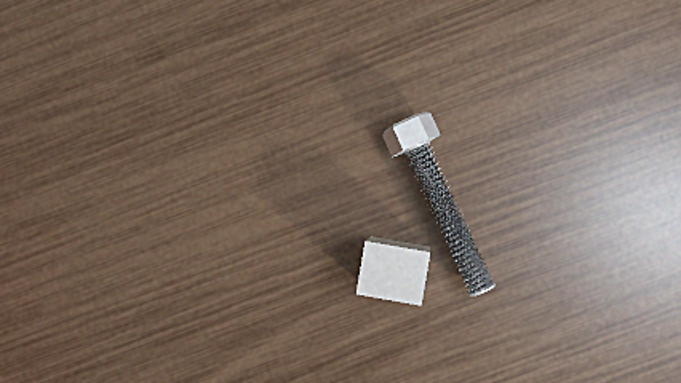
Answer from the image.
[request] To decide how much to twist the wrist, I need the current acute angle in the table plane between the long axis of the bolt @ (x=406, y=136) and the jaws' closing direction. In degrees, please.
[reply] 67°
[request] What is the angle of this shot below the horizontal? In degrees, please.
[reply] 83°
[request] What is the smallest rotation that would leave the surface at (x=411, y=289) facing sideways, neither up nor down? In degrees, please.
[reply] 90°
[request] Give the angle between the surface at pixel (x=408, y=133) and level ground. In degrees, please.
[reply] 0°
